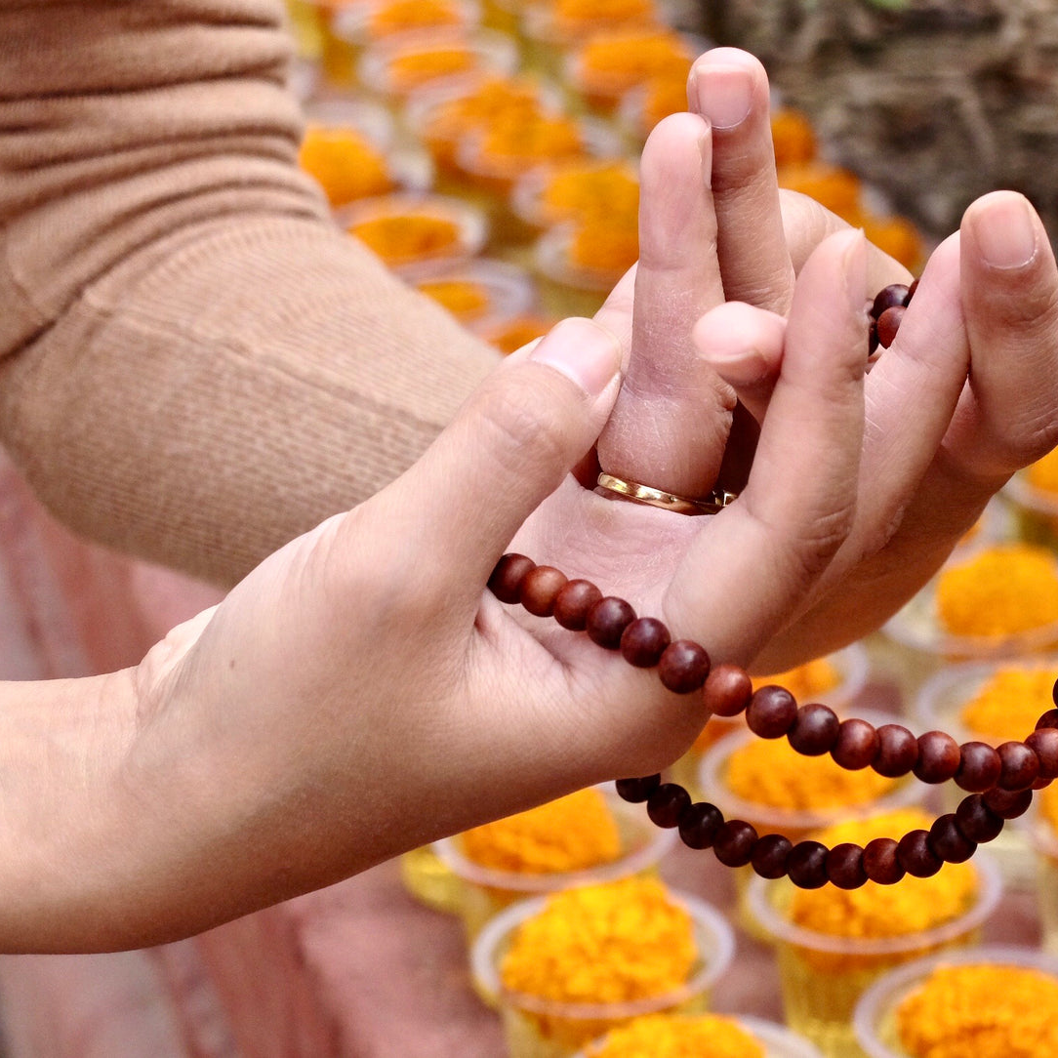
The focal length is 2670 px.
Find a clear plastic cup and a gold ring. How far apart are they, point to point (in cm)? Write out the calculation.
Clear plastic cup: pixel (520, 884), depth ≈ 67.4 cm
Gold ring: pixel (666, 497), depth ≈ 43.8 cm
Difference in the image plane ≈ 10.3 cm
Depth difference = 67.4 - 43.8 = 23.6 cm
Straight-line distance = √(difference in the image plane² + depth difference²) = √(10.3² + 23.6²) = 25.7 cm
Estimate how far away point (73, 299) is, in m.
0.597
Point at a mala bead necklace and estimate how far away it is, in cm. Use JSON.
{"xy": [934, 756], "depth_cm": 41.6}
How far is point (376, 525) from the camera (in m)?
0.409
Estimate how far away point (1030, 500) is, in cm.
88.0
